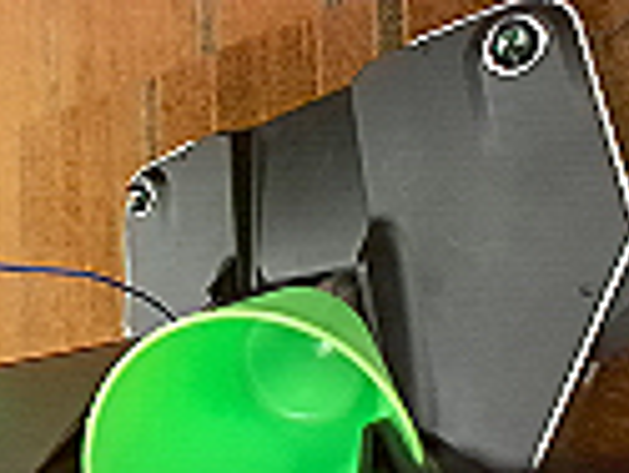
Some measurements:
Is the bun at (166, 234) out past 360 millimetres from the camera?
can't see any bun
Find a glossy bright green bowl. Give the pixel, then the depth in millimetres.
(259, 389), 174 millimetres
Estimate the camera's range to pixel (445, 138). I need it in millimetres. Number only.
450
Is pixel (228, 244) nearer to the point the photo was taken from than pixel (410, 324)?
no
